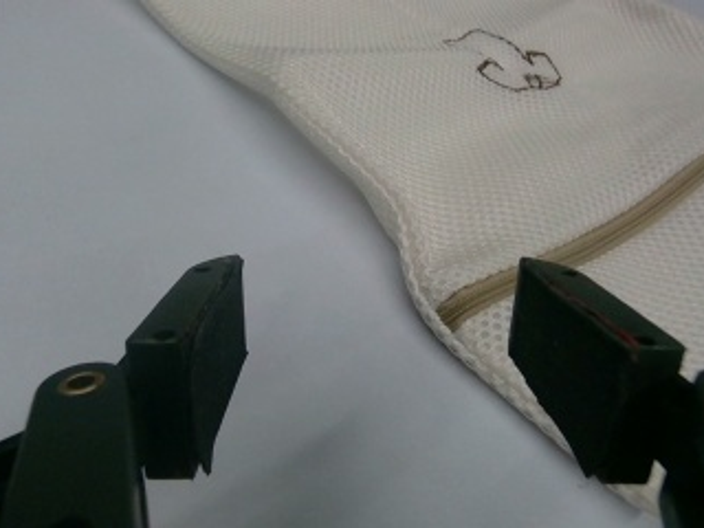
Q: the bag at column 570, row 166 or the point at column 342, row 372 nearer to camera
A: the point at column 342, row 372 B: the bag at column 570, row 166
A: A
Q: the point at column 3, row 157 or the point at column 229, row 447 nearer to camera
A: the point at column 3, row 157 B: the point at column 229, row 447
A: B
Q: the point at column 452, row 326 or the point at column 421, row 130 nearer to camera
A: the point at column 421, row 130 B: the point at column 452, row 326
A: B
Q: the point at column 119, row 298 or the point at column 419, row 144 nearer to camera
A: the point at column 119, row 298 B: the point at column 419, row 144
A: A
